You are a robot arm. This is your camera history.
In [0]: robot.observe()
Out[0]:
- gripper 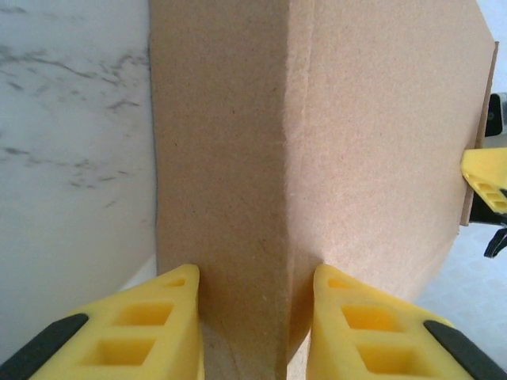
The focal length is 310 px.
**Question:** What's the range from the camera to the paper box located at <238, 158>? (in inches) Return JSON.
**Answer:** {"result_in": 3}

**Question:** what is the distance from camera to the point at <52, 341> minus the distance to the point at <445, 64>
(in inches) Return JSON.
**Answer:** {"result_in": -5}

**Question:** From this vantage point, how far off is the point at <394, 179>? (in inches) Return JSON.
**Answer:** {"result_in": 5}

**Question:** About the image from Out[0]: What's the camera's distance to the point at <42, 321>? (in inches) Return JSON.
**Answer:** {"result_in": 3}

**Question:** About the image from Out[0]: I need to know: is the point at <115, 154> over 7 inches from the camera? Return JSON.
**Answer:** {"result": false}

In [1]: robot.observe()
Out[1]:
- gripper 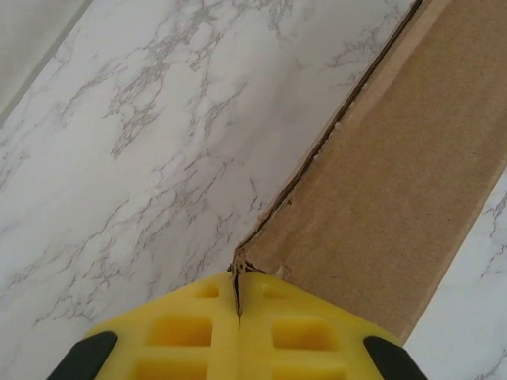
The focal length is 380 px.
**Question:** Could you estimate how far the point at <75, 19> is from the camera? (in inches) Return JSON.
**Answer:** {"result_in": 19}

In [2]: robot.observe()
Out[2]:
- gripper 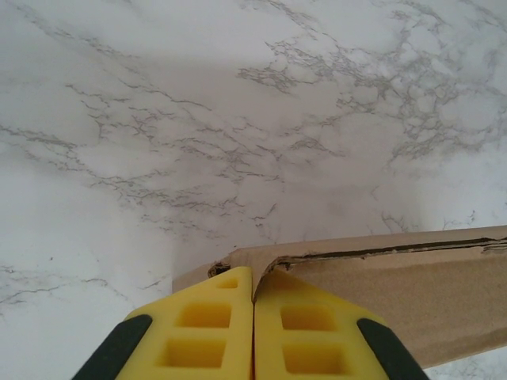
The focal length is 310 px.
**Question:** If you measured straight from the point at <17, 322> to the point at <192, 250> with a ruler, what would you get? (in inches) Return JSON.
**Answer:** {"result_in": 5}

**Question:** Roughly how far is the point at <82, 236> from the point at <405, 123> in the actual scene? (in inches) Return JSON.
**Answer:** {"result_in": 15}

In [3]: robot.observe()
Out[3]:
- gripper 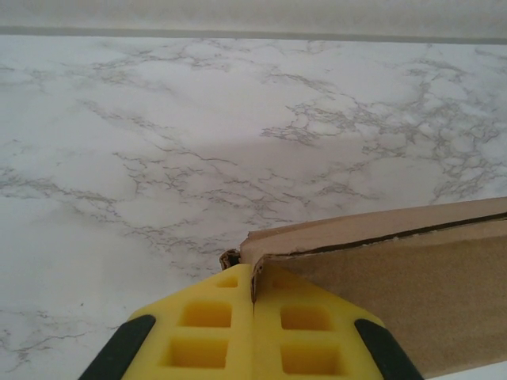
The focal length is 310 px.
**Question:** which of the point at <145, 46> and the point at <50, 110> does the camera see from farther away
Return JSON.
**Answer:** {"result": "point at <145, 46>"}

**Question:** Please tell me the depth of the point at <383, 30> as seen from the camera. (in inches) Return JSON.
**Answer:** {"result_in": 19}

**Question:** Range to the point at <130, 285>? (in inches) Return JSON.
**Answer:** {"result_in": 10}

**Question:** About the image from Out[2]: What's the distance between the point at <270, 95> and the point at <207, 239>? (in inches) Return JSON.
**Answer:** {"result_in": 6}

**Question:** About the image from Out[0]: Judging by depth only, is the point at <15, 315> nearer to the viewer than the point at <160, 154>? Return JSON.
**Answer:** {"result": true}

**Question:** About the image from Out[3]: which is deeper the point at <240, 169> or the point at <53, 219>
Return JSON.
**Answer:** {"result": "point at <240, 169>"}

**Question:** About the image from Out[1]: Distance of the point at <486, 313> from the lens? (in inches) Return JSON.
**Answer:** {"result_in": 9}

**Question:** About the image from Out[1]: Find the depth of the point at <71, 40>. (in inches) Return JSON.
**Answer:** {"result_in": 18}

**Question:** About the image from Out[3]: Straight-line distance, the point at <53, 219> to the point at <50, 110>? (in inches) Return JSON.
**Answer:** {"result_in": 5}

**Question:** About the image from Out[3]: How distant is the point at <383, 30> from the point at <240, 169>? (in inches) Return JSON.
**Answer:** {"result_in": 14}

